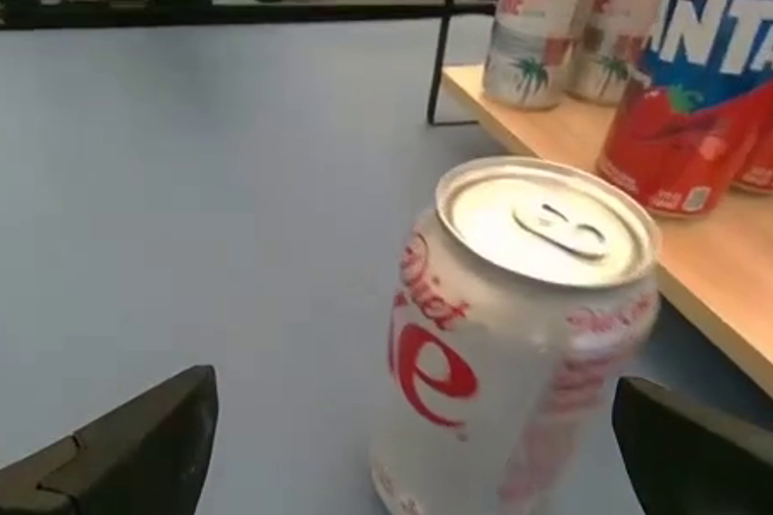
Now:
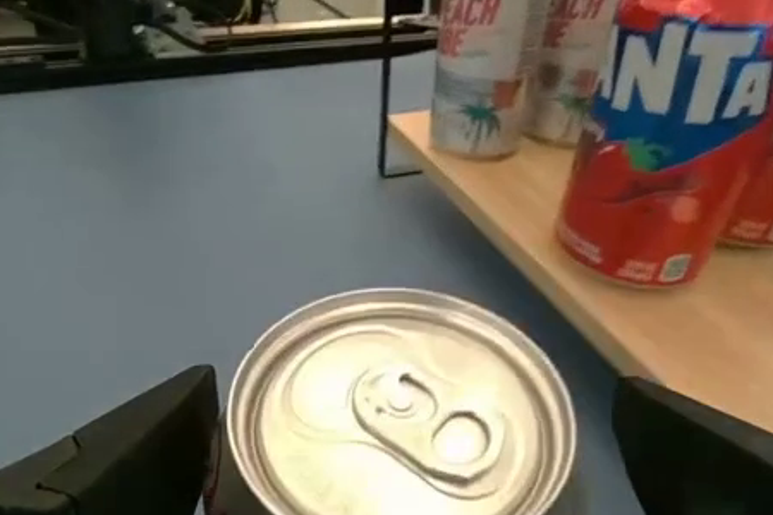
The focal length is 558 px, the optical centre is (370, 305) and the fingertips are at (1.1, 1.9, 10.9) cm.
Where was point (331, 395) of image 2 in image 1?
[499, 210]
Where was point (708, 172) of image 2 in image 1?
[733, 117]
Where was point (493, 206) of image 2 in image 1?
[539, 147]
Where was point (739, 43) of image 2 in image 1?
[769, 8]
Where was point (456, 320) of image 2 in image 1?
[571, 183]
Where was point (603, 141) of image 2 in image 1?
[649, 87]
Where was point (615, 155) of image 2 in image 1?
[658, 98]
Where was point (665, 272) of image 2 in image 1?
[688, 201]
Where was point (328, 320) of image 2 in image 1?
[490, 173]
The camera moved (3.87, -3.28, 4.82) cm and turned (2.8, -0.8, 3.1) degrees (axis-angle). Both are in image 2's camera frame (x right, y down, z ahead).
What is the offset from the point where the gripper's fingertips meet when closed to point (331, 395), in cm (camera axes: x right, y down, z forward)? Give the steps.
In image 1: (499, 210)
Lens distortion: small
Corrected for the turn = (499, 210) rotated by (-2.8, 0.8, -3.1) degrees = (502, 231)
Parallax in x = 502 - 331 = 171 px
Pixels from centre = 502 - 370 = 132 px
Depth = (focal length * move right - pixels from centre * move ahead) / parallax = (558 * 3.87 - 132 * 4.82) / 171 = (2159.46 - 636.24) / 171 = 1523.22 / 171 = 8.9 cm
Right of the camera = (x - centre x) * depth / focal length = (331 - 370) * 8.9 / 558 = -0.6 cm
Down from the camera = (y - centre y) * depth / focal length = (395 - 305) * 8.9 / 558 = 1.4 cm
Offset = (right, down, depth) - fingertips = (-0.6, 1.4, 8.9) - (1.1, 1.9, 10.9) = (-1.7, -0.5, -2.0) cm
If I closed now, would that point be between the fingertips? maybe
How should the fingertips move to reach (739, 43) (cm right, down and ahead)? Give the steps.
In image 1: (769, 8)
Lens distortion: small, but the shift is too small to rely on once the turn is undone
Depth: about 17.0 cm
Right of the camera: about 11.4 cm
Down from the camera: about -8.1 cm
Offset = (right, down, depth) - fingertips = (11.4, -8.1, 17.0) - (1.1, 1.9, 10.9) = (10.3, -10.0, 6.1) cm
If I closed now, would that point be between the fingertips? no
